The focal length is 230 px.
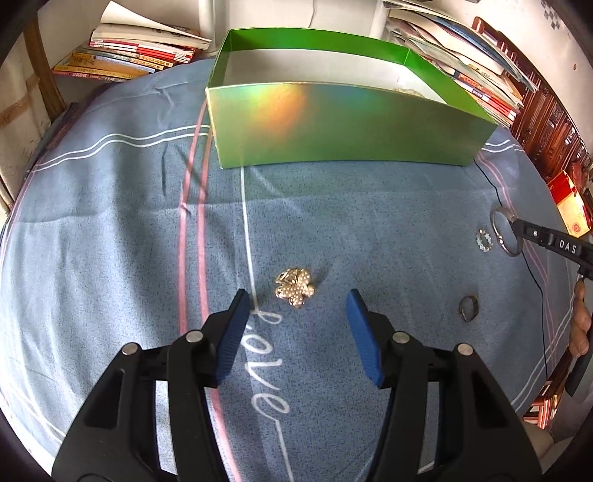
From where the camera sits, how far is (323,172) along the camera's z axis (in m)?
0.180

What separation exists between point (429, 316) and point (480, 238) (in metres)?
0.105

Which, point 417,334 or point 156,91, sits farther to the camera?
point 156,91

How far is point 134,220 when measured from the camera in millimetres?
141

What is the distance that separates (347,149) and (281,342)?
150mm

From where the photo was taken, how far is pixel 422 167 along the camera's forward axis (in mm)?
198

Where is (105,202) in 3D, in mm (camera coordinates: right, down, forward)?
(-165, -28, 145)

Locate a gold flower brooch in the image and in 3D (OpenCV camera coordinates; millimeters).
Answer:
(295, 287), at (-1, 30, 130)

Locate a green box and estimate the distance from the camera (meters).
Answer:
(345, 122), 0.147 meters

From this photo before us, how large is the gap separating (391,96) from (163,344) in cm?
21.7

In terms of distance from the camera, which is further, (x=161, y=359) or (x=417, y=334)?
(x=417, y=334)

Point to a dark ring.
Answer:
(468,308)

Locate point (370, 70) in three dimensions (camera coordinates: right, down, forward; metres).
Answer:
(0.115, -0.257, 0.274)

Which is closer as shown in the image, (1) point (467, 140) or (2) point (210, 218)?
(2) point (210, 218)

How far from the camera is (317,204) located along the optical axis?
0.535 ft

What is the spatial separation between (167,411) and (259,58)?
378 millimetres

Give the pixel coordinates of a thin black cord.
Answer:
(534,274)

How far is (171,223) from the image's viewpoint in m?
0.145

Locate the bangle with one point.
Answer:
[506, 232]

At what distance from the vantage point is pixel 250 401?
0.099 m

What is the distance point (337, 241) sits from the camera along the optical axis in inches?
5.94

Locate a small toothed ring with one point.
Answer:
(484, 240)

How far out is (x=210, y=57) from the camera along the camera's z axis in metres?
0.312
